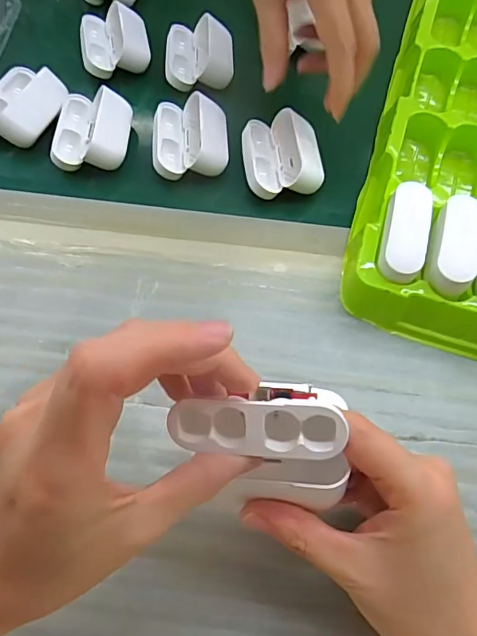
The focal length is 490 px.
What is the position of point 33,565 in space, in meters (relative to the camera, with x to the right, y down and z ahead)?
(-0.061, 0.074, 0.144)

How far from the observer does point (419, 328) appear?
0.959 ft

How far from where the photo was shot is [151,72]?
404 millimetres

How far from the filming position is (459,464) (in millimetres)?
263

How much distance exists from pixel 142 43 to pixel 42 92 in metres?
0.09

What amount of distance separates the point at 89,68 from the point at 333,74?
0.20 metres

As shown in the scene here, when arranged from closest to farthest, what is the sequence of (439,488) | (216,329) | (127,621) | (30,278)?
(216,329) → (439,488) → (127,621) → (30,278)

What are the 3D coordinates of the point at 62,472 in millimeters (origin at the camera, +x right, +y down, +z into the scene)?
(-46, 40, 127)

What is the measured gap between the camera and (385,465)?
0.19 metres

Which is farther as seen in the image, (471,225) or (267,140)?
(267,140)

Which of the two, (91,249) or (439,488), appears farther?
(91,249)

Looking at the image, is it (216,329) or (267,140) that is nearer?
(216,329)

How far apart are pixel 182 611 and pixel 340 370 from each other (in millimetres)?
148

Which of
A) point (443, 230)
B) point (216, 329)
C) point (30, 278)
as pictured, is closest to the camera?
point (216, 329)

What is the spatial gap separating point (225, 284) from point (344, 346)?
0.272ft

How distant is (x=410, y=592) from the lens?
184 mm

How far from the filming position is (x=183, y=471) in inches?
6.71

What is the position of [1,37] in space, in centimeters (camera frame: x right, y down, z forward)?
(-19.8, -23.4, 40.6)

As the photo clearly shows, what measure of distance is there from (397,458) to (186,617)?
4.95 inches

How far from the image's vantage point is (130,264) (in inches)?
12.33

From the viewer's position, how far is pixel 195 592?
0.754 ft

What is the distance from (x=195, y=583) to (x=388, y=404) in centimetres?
13.8

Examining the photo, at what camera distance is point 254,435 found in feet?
0.57
